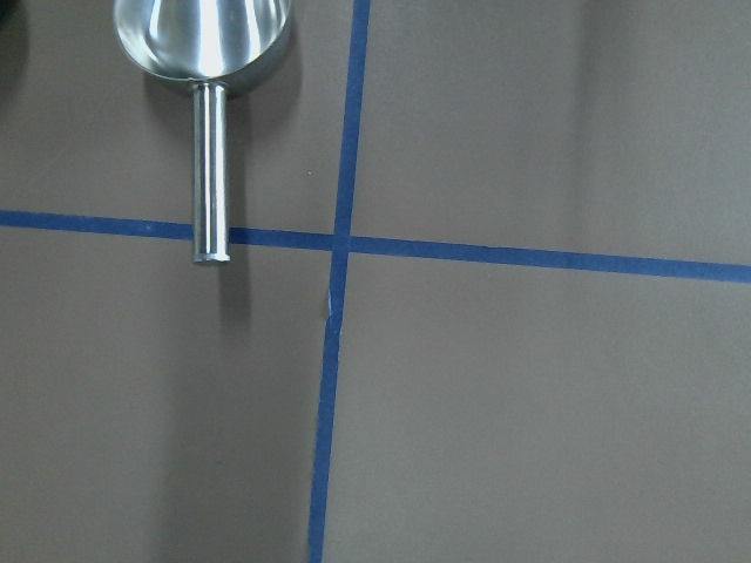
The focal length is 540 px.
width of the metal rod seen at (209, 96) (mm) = 16
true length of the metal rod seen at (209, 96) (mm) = 96
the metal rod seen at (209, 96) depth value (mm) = 286
